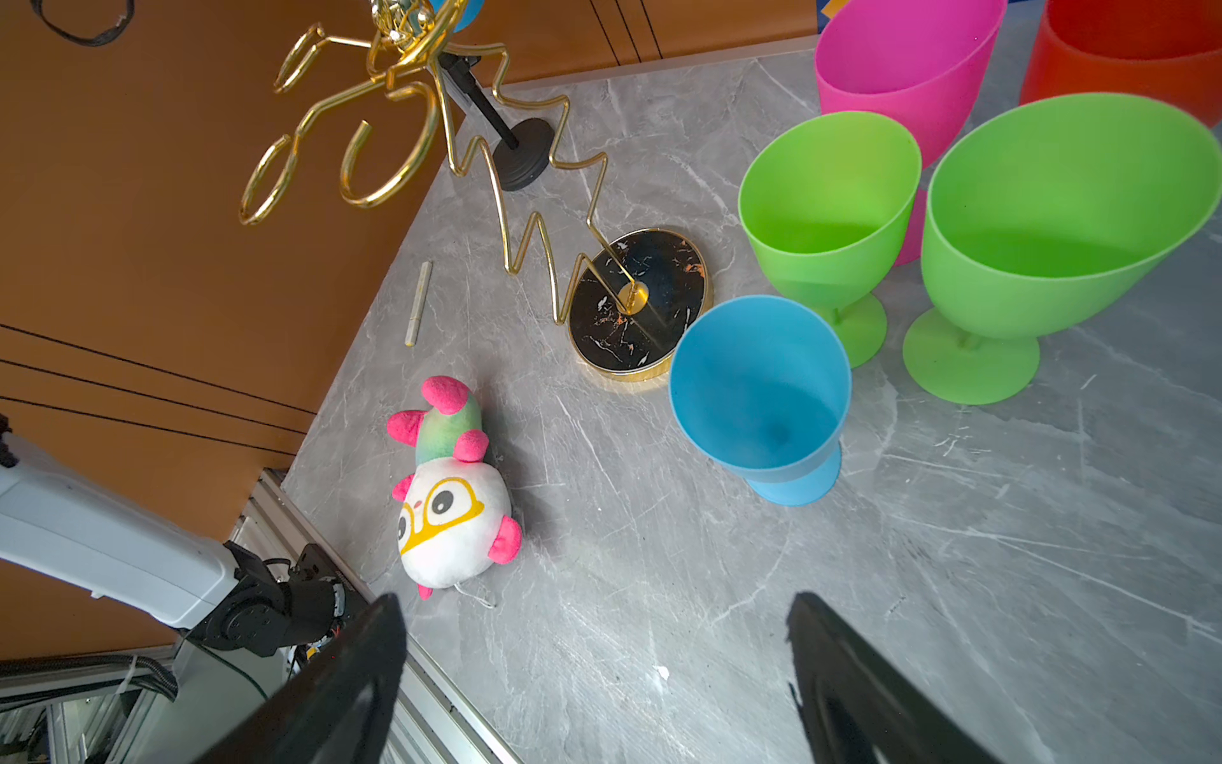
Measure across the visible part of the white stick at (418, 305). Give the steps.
Real span ≈ 13.2 cm
Opposite edges: (409, 346), (428, 261)
Span in pixels = √((428 − 409)² + (346 − 261)²) = 87 px
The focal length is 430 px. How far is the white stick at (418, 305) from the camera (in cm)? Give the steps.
Depth = focal length × real span ÷ span in pixels = 430 × 13.2 ÷ 87 = 65.2 cm
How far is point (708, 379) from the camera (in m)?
0.250
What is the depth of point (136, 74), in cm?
50.7
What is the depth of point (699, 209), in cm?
45.9
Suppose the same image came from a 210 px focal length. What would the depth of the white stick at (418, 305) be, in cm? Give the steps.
Depth = focal length × real span ÷ span in pixels = 210 × 13.2 ÷ 87 = 31.9 cm
